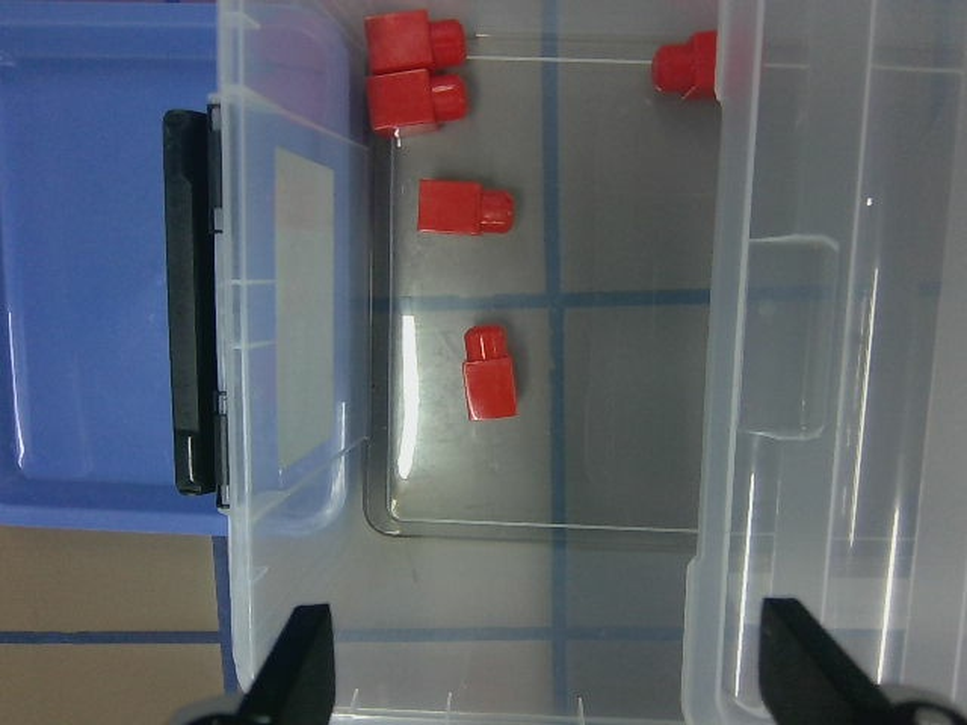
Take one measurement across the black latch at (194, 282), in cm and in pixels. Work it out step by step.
True size ≈ 17.5 cm
Edges: (191, 111), (199, 493)
Size in the image = √((199 - 191)² + (493 - 111)²) = 382 px
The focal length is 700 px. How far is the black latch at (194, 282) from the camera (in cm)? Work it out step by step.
Depth = focal length · true size / size in the image = 700 · 17.5 / 382 = 32.1 cm
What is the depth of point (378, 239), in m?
0.46
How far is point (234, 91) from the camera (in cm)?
28.6
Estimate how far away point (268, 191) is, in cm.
31.1
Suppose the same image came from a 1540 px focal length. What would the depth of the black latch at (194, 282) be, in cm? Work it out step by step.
Depth = focal length · true size / size in the image = 1540 · 17.5 / 382 = 70.5 cm
